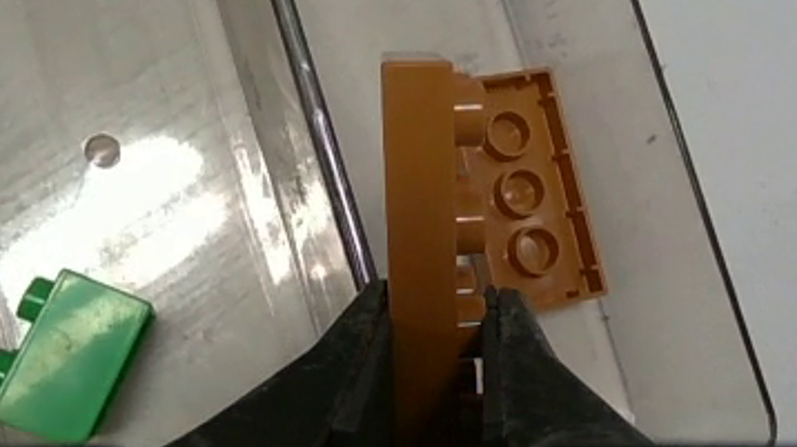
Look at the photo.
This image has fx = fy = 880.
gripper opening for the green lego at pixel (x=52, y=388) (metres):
0.019
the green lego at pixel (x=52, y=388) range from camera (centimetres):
17.0
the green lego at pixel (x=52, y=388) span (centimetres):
3.1
